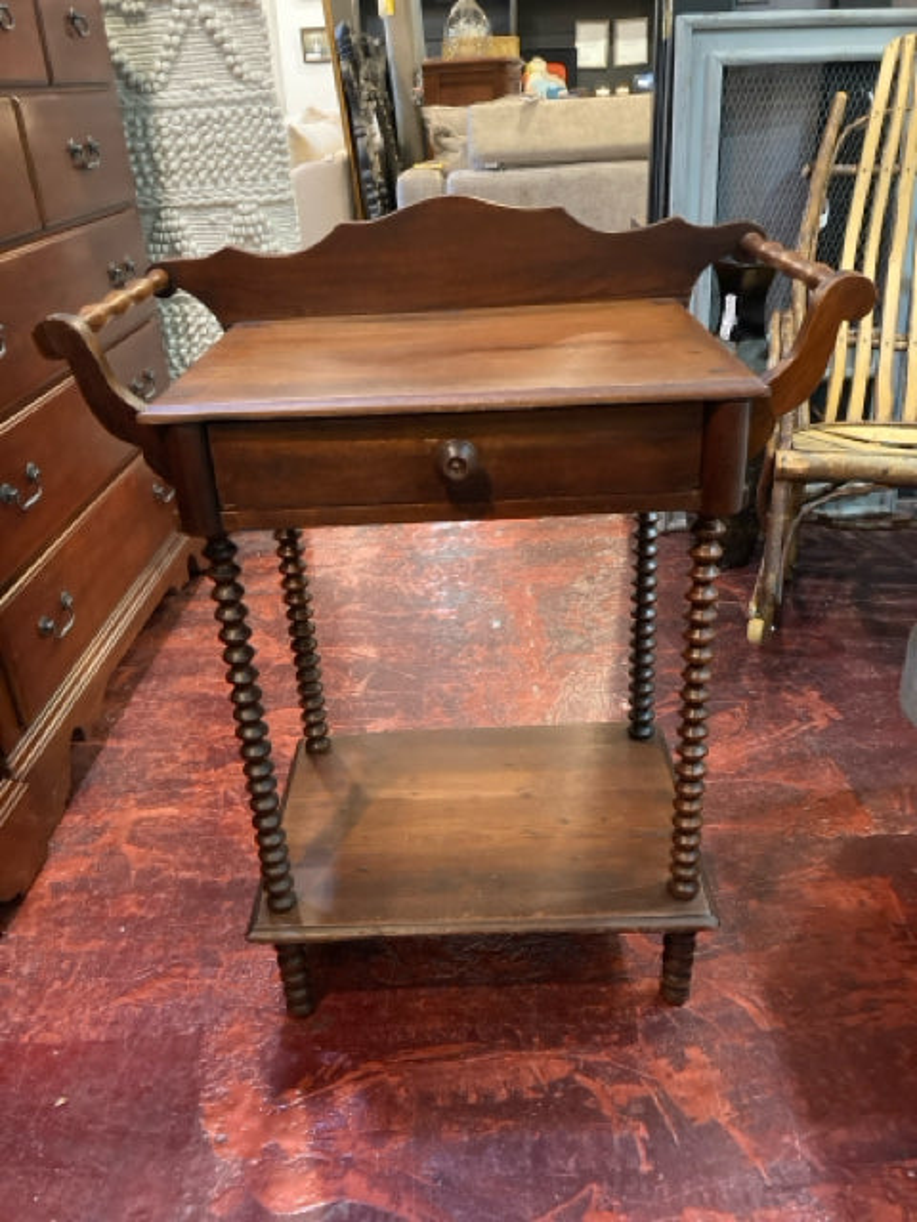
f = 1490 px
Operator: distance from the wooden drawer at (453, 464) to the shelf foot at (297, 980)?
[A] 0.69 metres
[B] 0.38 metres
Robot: A
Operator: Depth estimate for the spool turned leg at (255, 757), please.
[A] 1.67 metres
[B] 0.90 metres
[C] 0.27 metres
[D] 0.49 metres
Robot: A
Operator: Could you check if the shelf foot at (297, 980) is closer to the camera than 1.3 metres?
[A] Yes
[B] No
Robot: B
